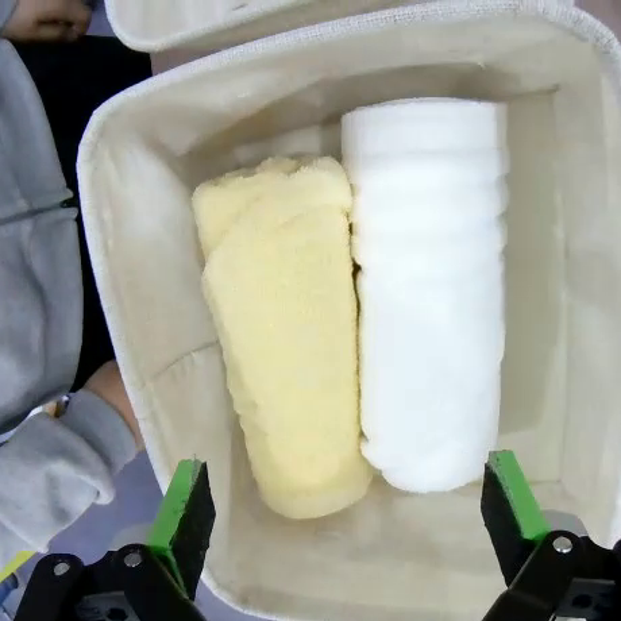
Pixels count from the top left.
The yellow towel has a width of 7.0 cm.
